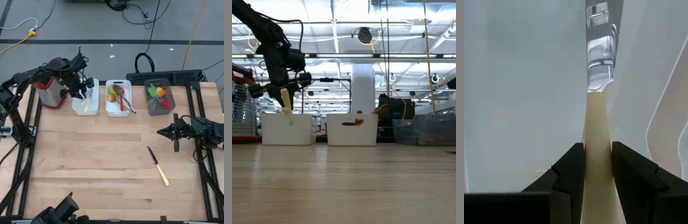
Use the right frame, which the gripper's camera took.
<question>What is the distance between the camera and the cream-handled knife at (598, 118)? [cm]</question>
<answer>10.1 centimeters</answer>
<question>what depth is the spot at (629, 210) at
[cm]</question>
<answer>7.8 centimeters</answer>
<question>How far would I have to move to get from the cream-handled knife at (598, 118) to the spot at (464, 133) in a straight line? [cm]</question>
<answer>15.2 centimeters</answer>
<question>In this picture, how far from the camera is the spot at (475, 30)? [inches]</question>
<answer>5.9 inches</answer>
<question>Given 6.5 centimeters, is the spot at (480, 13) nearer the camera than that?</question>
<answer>No</answer>
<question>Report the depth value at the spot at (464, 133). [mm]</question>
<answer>194 millimeters</answer>
